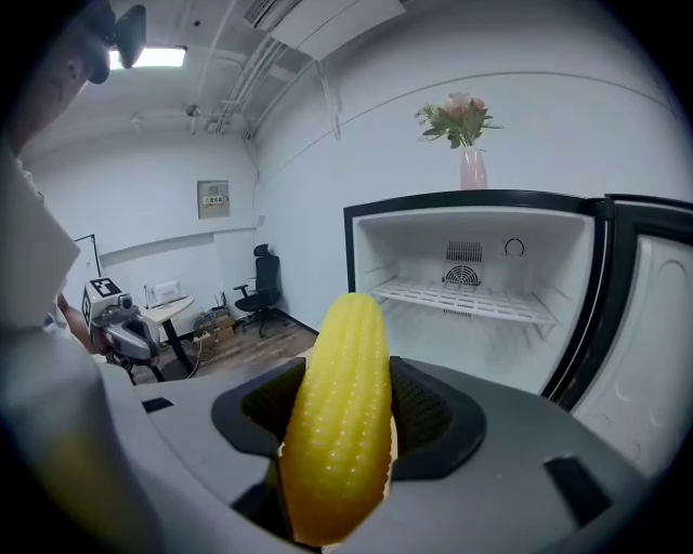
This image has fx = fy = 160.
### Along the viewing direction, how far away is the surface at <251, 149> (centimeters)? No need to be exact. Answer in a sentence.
In camera coordinates, the surface at <251, 149> has a depth of 207 centimeters.

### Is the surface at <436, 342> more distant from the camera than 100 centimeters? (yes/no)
No

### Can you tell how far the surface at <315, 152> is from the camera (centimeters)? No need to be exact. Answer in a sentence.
Looking through the camera, the surface at <315, 152> is about 133 centimeters away.

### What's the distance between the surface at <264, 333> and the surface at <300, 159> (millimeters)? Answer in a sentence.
The distance of the surface at <264, 333> from the surface at <300, 159> is about 2185 millimeters.

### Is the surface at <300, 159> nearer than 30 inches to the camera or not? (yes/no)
No

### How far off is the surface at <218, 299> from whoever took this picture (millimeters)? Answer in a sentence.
The estimated depth of the surface at <218, 299> from the camera is 2031 millimeters.

